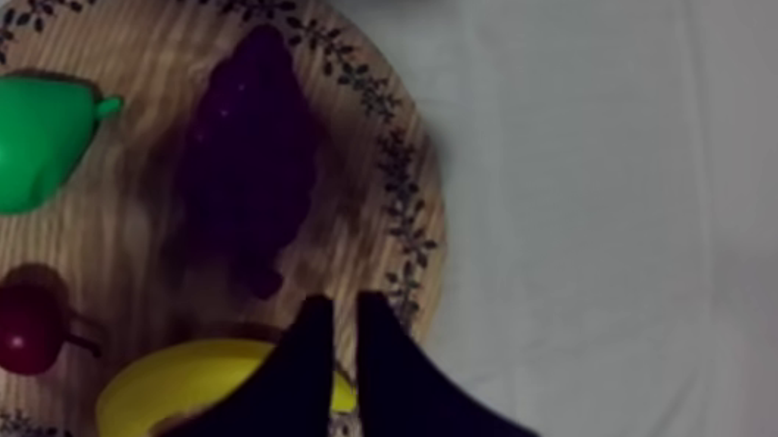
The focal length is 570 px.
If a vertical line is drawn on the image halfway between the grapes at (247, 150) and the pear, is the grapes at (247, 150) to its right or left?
Right.
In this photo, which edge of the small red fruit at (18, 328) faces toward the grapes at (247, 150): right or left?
Right.
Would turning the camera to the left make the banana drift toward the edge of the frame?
No.
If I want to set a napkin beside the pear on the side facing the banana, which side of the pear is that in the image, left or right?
Right.
